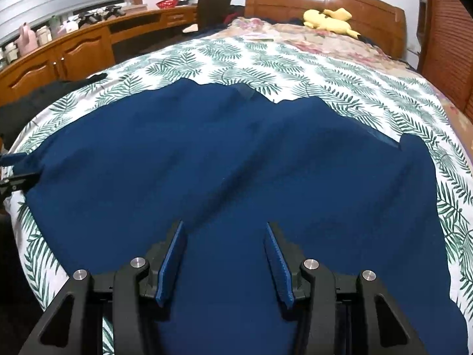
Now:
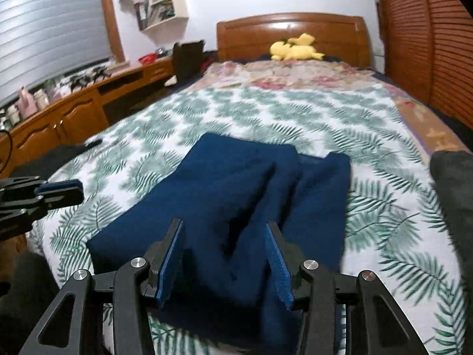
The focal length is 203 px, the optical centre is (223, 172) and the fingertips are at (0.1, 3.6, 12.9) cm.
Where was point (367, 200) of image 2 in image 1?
[442, 203]
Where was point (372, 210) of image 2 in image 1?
[448, 217]
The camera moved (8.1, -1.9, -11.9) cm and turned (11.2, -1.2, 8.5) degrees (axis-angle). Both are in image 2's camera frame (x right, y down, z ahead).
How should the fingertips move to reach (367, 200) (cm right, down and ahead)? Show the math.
Same point in image 1: (442, 203)
Lens distortion: too large to triangulate
Depth by eye ≈ 25.1 cm
Right of the camera ≈ 22.1 cm
Down from the camera ≈ 4.3 cm
Offset = (right, down, depth) − fingertips = (22.1, 4.3, 25.1) − (0.1, 3.6, 12.9) = (22.0, 0.7, 12.2) cm
Would closing now pinch that exact spot? no
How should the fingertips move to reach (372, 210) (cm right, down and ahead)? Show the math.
Same point in image 1: (448, 217)
Lens distortion: too large to triangulate
Depth by eye ≈ 23.1 cm
Right of the camera ≈ 21.4 cm
Down from the camera ≈ 5.5 cm
Offset = (right, down, depth) − fingertips = (21.4, 5.5, 23.1) − (0.1, 3.6, 12.9) = (21.3, 1.9, 10.2) cm
Would closing now pinch that exact spot? no
